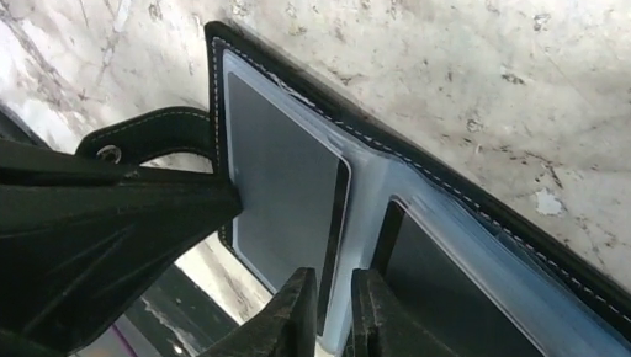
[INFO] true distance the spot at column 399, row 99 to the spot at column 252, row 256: 0.11 metres
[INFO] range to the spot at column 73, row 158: 0.18 metres
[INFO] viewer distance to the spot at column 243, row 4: 0.16 metres
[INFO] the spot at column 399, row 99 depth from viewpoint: 0.13 metres
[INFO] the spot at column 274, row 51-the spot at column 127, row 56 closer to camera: The spot at column 274, row 51
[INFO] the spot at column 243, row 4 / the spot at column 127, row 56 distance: 0.09 metres
